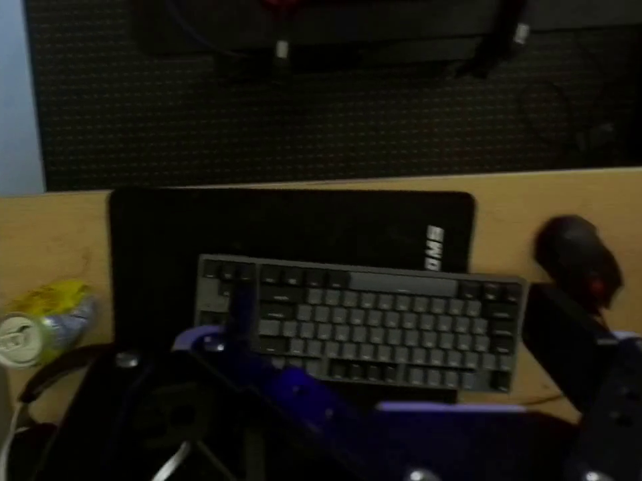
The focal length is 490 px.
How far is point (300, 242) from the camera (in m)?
0.553
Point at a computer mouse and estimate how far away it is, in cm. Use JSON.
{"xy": [578, 256], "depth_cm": 52.5}
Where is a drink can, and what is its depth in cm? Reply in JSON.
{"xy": [43, 325], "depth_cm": 46.5}
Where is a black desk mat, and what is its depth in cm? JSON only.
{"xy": [289, 226], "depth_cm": 55.0}
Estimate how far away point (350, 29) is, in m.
0.553
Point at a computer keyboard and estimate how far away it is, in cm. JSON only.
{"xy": [410, 333], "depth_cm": 53.9}
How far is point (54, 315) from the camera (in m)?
0.485
